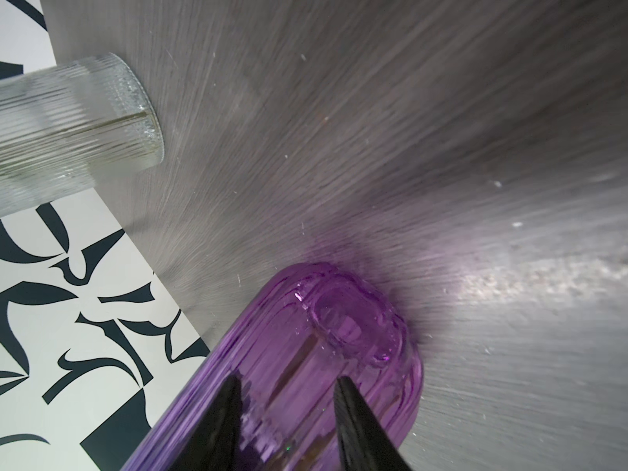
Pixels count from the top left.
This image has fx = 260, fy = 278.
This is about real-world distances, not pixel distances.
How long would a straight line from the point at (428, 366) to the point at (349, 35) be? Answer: around 6.1 in
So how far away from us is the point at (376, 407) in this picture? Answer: around 3.0 in
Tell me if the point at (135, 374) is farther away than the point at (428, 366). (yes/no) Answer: yes
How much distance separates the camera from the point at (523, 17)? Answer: around 2.7 in
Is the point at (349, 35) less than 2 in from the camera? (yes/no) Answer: no
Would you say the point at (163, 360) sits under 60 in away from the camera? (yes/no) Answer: yes
